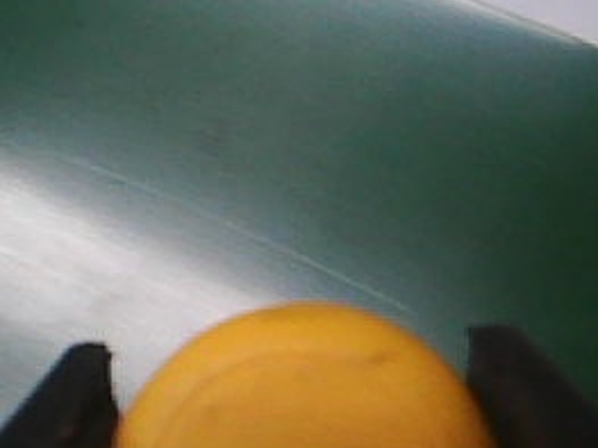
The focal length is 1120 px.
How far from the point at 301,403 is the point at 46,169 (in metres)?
0.144

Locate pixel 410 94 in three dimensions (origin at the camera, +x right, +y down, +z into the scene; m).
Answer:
(0.022, -0.026, 0.224)

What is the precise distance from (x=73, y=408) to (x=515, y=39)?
150mm

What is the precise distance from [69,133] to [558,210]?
0.326 ft

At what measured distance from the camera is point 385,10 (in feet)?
0.748

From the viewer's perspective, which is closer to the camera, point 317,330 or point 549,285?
point 317,330

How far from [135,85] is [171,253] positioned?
36 mm

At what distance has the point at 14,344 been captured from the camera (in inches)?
8.79

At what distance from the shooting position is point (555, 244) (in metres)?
0.216

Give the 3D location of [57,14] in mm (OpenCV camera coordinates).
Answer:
(-51, -44, 235)

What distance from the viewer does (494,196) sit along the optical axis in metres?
0.219

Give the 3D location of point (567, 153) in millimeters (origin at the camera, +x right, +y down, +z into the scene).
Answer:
(52, -14, 219)

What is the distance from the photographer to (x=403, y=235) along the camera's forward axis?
0.719ft

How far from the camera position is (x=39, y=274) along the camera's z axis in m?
0.225

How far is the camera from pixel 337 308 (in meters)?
0.107

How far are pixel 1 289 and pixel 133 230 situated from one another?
0.029 m

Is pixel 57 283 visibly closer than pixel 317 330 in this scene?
No

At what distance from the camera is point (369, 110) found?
8.84 inches

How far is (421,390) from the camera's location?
0.099m

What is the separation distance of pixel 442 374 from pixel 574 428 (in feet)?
0.042

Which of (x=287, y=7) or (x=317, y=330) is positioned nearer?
(x=317, y=330)
